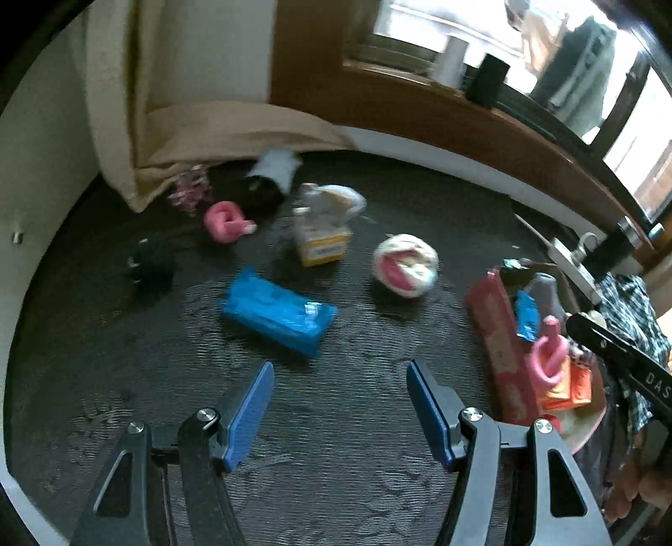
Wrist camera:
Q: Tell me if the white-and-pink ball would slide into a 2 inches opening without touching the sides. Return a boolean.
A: False
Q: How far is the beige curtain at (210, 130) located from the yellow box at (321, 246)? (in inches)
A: Roughly 10.6 inches
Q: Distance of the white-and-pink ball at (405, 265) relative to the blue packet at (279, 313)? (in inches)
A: Roughly 5.3 inches
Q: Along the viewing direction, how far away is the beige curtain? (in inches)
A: Roughly 11.7 inches
